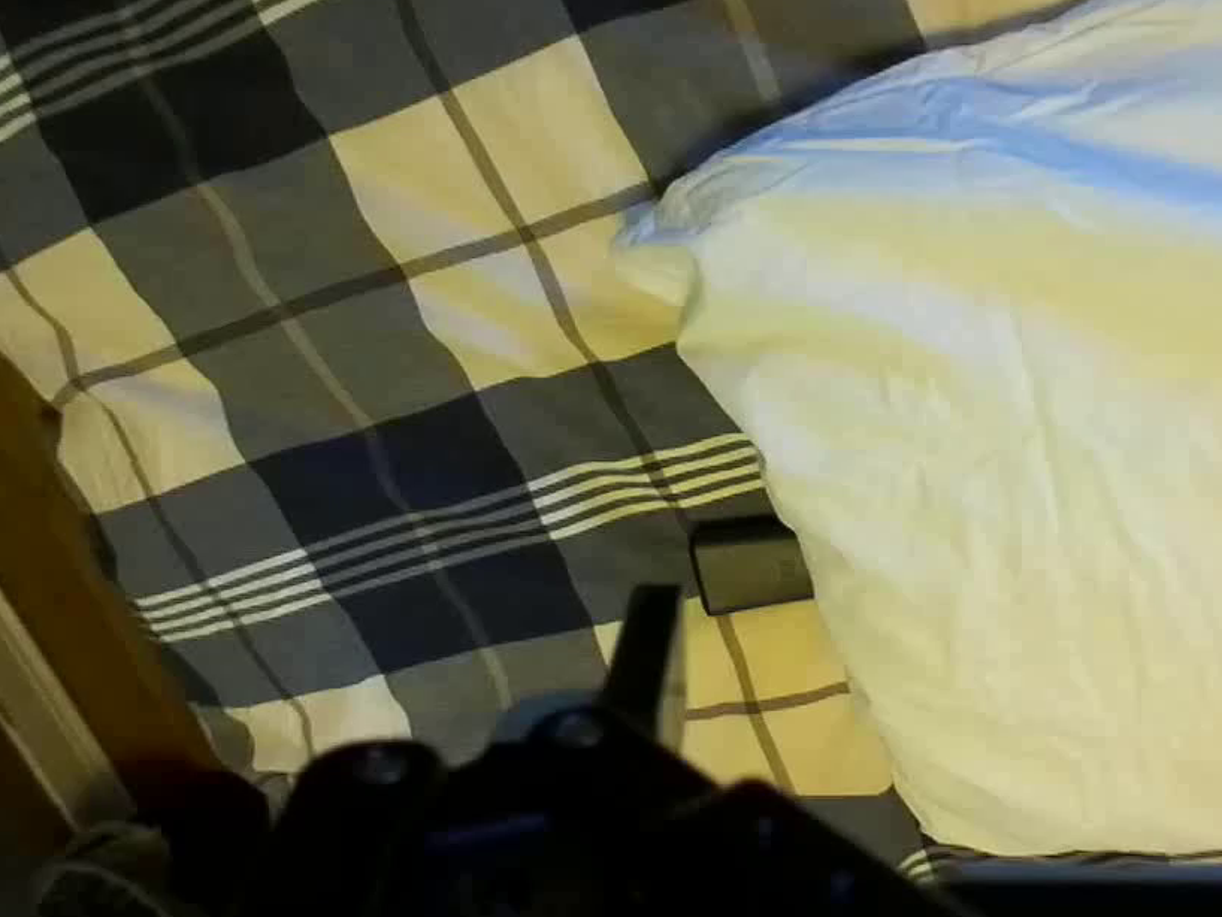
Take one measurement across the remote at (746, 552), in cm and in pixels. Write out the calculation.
True size: about 5.7 cm
Endpoints: (740, 514), (756, 609)
Apparent size = sqrt((756 - 740)^2 + (609 - 514)^2) = 96 px
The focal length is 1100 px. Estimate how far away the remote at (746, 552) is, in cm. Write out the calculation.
Depth = focal length * true size / apparent size = 1100 * 5.7 / 96 = 65.3 cm
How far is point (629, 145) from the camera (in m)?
0.54
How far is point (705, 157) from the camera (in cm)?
53.4
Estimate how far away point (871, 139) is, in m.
0.46
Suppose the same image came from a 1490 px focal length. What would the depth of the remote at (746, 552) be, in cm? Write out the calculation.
Depth = focal length * true size / apparent size = 1490 * 5.7 / 96 = 88.5 cm
